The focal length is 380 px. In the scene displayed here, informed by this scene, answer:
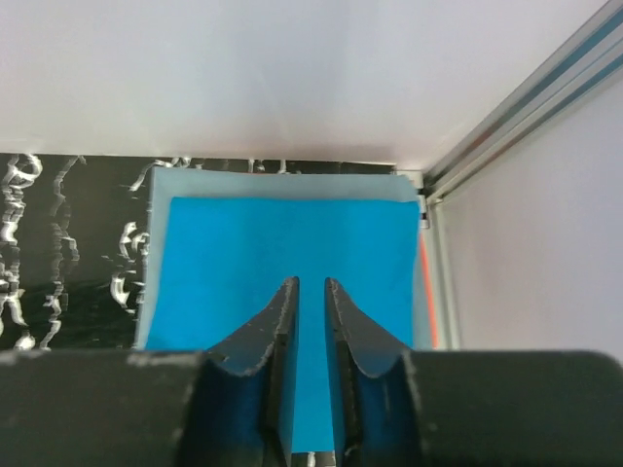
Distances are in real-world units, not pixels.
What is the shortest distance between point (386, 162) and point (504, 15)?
201mm

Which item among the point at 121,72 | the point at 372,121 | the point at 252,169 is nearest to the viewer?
the point at 121,72

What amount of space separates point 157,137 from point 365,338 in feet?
1.078

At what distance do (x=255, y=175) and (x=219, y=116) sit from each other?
0.062 metres

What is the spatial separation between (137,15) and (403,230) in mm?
239

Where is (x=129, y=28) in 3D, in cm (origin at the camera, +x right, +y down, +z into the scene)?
(-11.2, -12.7, 22.9)

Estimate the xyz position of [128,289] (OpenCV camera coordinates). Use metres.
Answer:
(-0.173, 0.048, 0.351)

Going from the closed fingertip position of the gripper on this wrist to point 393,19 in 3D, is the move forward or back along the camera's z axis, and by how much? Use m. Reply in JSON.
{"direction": "forward", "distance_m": 0.080}

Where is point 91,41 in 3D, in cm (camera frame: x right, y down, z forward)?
(-14.1, -12.4, 23.7)

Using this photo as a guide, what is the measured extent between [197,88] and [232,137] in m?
0.074

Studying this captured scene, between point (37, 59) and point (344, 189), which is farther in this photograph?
point (344, 189)

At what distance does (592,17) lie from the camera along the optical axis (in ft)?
0.760

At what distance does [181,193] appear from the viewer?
0.345 metres

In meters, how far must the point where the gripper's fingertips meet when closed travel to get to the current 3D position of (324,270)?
0.164

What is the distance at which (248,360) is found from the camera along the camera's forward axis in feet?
0.241

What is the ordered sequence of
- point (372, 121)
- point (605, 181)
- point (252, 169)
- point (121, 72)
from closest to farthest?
point (605, 181) < point (121, 72) < point (372, 121) < point (252, 169)

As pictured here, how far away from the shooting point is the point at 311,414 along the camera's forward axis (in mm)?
292

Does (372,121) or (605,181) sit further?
(372,121)

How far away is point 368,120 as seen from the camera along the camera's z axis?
0.336 m

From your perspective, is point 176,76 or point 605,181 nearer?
point 605,181

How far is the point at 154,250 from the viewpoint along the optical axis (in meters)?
0.333

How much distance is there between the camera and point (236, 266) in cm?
31.1

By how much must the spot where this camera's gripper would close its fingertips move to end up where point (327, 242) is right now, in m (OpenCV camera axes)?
(0.012, -0.015, 0.167)

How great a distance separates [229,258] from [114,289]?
4.94 inches

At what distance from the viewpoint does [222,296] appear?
1.000 feet

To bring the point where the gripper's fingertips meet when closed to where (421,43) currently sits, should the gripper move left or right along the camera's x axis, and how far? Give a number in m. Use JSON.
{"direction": "right", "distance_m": 0.071}

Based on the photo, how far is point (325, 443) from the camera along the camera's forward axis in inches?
11.47
